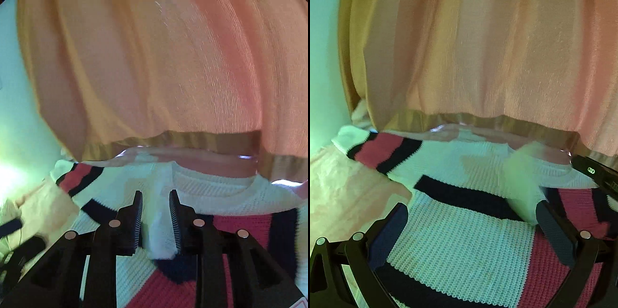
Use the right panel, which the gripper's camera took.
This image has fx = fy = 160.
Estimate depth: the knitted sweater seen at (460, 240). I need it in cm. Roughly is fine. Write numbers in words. twenty-one centimetres
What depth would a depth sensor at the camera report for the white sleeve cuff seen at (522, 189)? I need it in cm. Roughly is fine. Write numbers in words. thirty centimetres
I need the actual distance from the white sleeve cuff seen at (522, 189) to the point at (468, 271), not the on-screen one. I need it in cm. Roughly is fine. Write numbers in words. nineteen centimetres
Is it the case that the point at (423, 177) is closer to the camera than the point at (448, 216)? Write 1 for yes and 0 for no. 0
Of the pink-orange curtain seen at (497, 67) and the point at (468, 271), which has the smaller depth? the point at (468, 271)
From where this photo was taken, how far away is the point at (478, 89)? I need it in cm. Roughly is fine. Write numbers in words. thirty-seven centimetres
